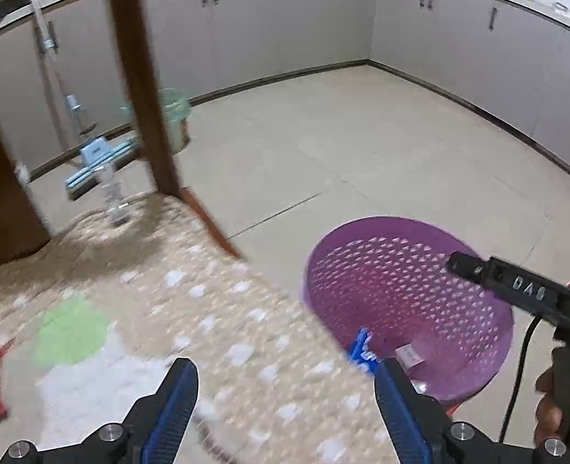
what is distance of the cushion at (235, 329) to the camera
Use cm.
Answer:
24.2 cm
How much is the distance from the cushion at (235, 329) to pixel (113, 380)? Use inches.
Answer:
4.1 in
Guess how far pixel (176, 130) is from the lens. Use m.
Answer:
1.198 m
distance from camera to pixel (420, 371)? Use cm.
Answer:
41.3 cm
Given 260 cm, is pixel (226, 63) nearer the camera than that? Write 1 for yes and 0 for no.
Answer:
1
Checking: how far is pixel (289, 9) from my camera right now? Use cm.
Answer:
152.9 cm
